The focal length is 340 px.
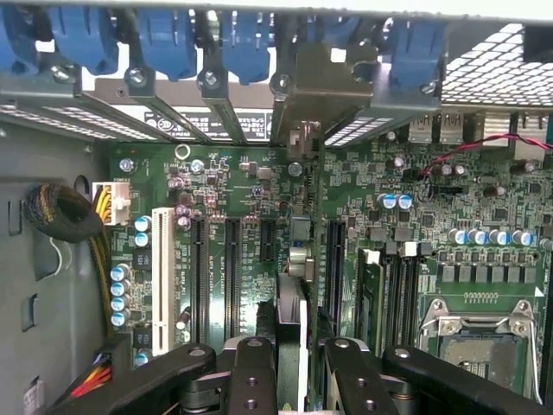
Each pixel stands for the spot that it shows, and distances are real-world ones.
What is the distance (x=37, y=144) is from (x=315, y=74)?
129 millimetres

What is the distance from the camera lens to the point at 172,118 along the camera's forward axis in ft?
0.434

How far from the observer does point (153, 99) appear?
9.9 cm

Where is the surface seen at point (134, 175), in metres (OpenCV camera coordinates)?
(-0.084, -0.022, 0.202)

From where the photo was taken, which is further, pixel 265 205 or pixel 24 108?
pixel 265 205

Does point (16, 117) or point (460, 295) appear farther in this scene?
point (460, 295)

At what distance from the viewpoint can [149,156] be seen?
201 millimetres

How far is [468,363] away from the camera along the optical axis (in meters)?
0.215

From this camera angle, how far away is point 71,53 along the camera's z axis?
8.2cm

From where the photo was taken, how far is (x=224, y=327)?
0.209 meters

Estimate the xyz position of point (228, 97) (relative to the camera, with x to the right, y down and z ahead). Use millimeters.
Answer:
(-14, -33, 98)

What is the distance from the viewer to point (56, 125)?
0.462 ft

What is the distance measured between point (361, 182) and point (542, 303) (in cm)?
14.1

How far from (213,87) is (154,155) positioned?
120mm

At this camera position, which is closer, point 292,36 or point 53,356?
point 292,36

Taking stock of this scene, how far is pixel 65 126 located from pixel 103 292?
0.103m

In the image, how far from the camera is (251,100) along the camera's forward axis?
105mm

